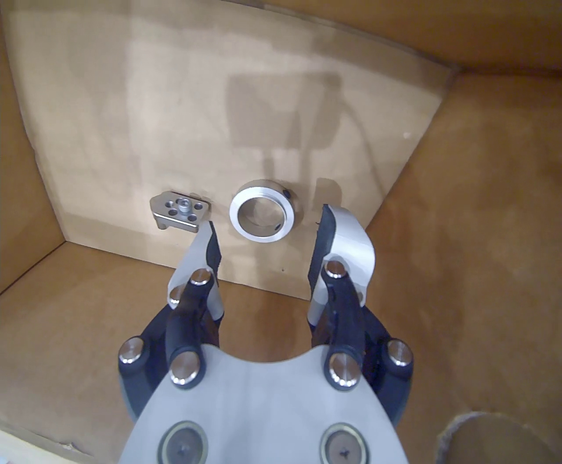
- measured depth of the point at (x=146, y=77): 12.7 cm.
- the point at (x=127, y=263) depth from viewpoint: 21.6 cm.
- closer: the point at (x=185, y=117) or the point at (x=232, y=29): The point at (x=232, y=29).
